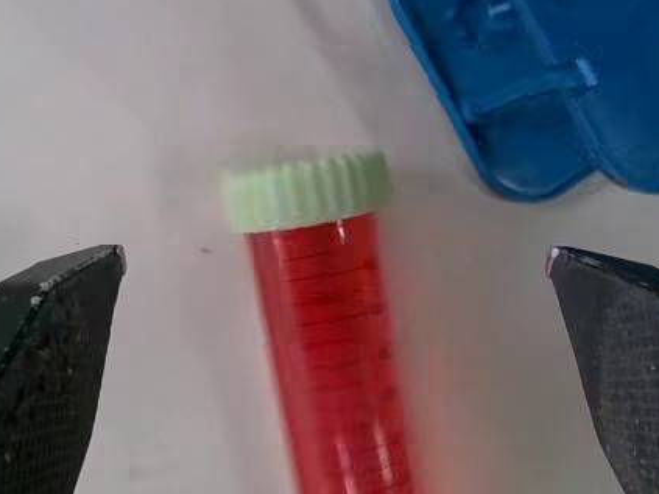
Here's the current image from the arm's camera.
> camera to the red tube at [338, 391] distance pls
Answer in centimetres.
13.1 centimetres
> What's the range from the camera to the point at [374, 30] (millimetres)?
141 millimetres
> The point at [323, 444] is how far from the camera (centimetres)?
13.3 centimetres
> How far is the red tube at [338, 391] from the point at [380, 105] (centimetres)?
6.6 centimetres
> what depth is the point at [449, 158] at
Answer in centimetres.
15.0 centimetres
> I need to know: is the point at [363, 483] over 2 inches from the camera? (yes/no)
Yes
